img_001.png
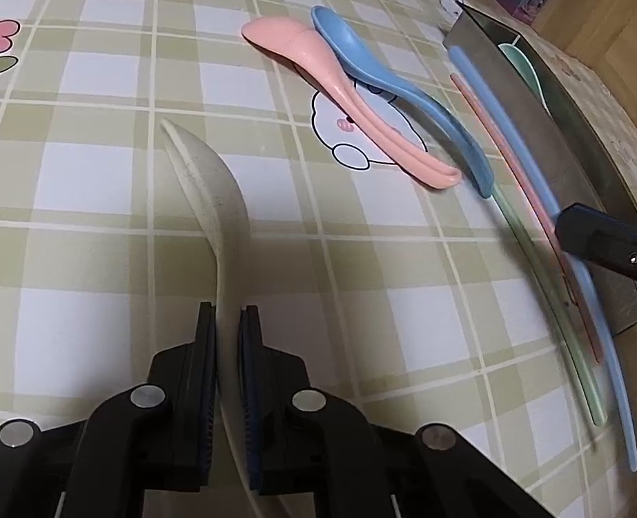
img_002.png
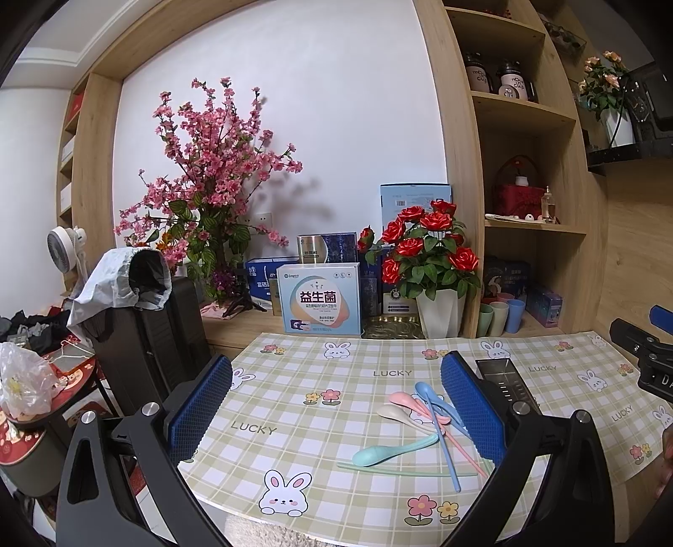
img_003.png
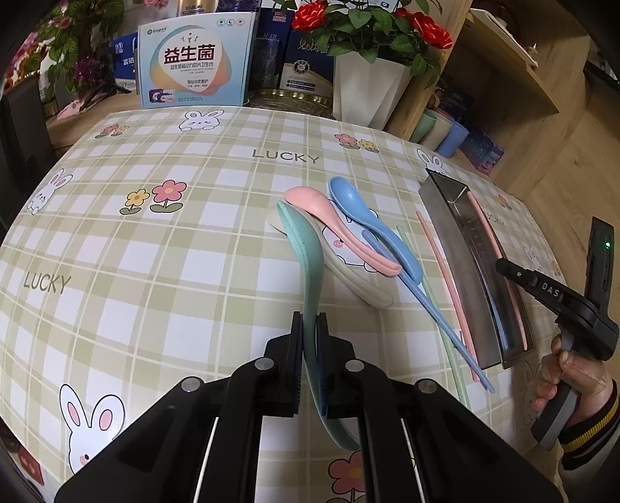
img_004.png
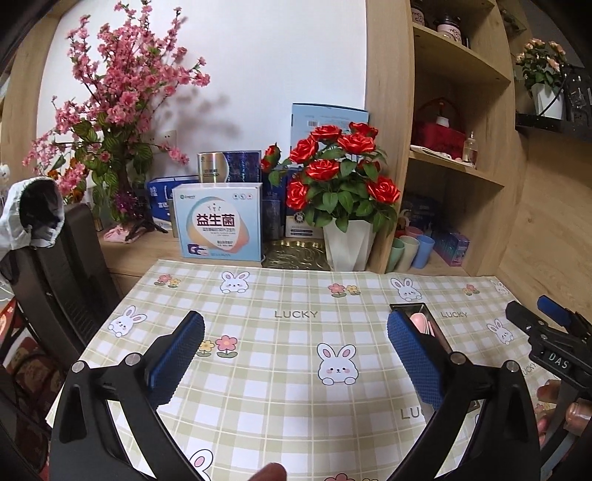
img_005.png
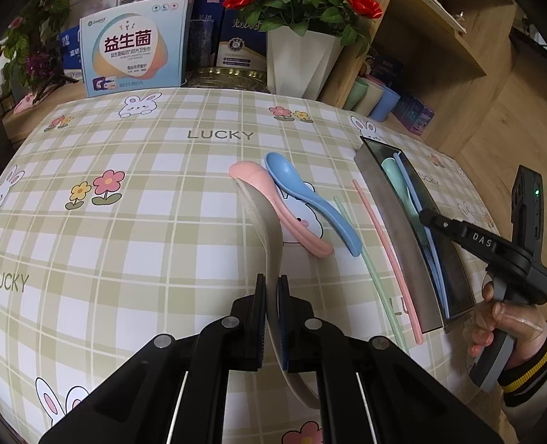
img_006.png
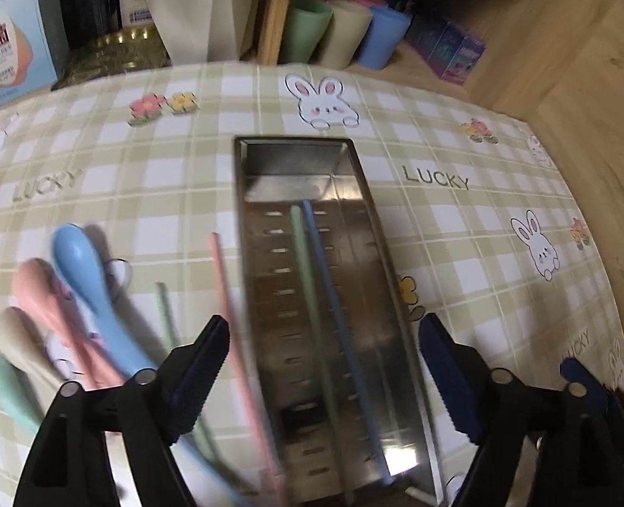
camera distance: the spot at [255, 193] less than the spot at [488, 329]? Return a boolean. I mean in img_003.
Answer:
False
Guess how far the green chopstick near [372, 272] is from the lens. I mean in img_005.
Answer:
21 cm.
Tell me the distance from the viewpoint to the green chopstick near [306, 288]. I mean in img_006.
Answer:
21 cm.
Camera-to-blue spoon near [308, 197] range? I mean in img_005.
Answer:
23 cm.
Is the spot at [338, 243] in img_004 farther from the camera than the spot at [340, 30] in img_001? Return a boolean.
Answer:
True
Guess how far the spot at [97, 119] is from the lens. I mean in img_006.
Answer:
23 cm.
